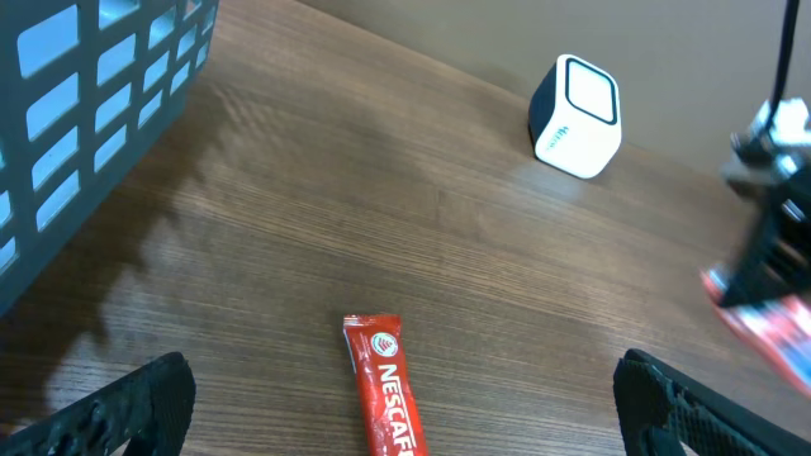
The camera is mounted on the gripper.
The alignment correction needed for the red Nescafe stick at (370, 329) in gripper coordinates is 19 mm left and 75 mm down.
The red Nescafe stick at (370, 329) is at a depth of 222 mm.
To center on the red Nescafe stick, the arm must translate left.
